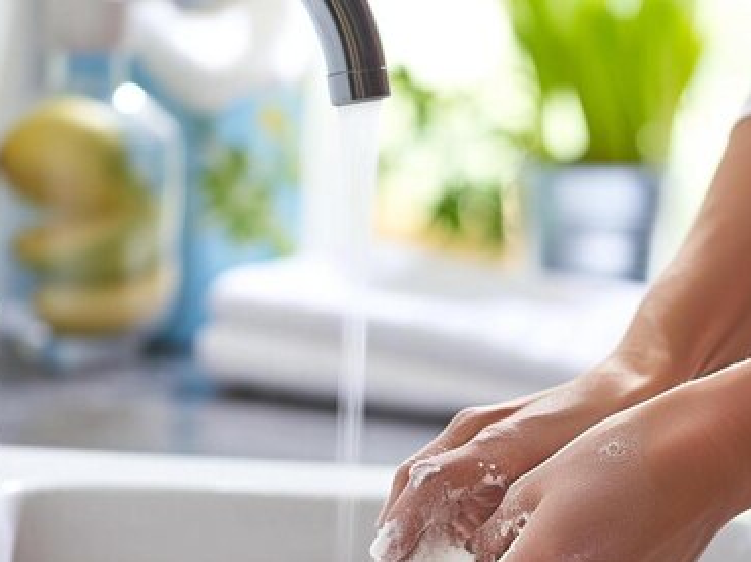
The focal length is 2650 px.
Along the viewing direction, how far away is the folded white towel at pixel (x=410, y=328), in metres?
2.02 m
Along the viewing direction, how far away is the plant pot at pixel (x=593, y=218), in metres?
2.29 m
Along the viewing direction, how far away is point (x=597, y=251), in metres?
2.29 m
